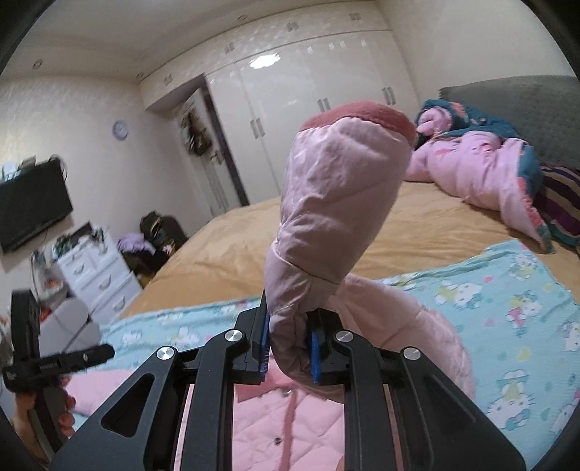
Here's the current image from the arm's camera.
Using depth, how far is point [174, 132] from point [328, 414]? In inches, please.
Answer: 147.6 inches
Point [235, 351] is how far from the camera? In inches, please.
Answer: 2.7 inches
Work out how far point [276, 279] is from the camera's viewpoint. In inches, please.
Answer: 3.5 inches
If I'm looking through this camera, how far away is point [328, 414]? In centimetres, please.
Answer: 25.0 centimetres
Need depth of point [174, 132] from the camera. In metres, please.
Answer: 2.880 metres
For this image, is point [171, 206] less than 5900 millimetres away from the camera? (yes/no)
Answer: yes
